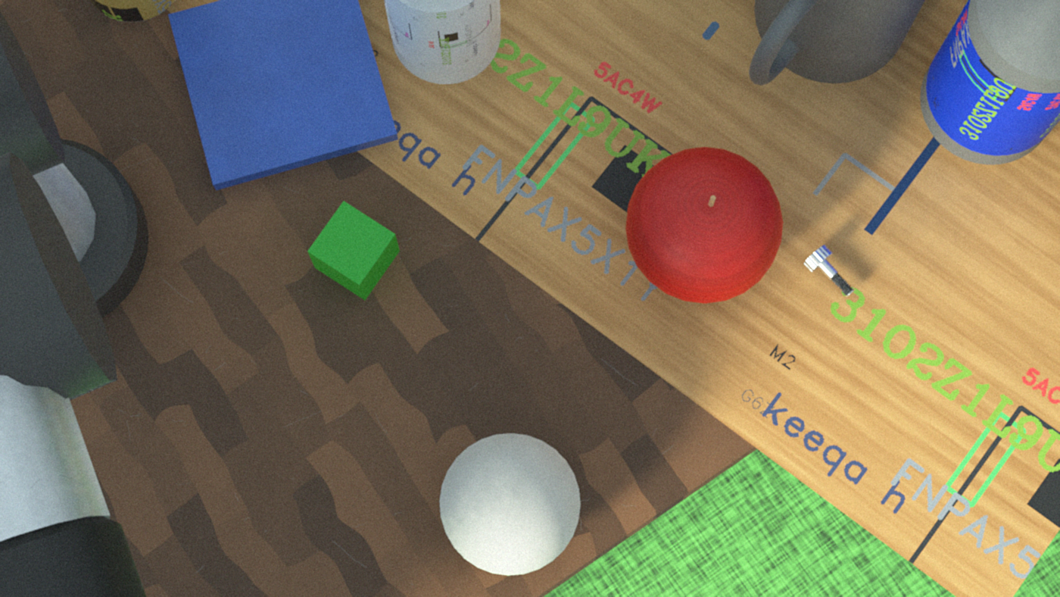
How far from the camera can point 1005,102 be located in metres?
0.841

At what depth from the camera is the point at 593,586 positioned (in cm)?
151.2

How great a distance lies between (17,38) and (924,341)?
0.496 m

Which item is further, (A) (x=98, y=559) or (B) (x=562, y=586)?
(B) (x=562, y=586)

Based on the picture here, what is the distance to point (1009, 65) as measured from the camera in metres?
0.808

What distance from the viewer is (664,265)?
85.3 cm

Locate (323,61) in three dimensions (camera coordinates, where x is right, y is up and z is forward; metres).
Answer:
(-0.107, 0.123, 0.926)

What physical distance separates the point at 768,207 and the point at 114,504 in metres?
0.351

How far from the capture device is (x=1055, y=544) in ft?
4.987

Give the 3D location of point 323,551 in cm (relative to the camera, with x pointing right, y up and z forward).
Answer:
(-10.1, -12.4, 87.4)

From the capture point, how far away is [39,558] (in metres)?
0.469

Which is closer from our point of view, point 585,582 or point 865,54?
point 865,54

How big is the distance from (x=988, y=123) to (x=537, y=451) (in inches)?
10.75

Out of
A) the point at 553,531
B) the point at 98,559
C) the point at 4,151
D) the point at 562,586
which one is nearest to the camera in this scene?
the point at 98,559

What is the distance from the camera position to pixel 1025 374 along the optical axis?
89.6 centimetres

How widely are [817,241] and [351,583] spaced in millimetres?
291

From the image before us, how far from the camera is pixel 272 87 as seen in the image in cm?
92.3
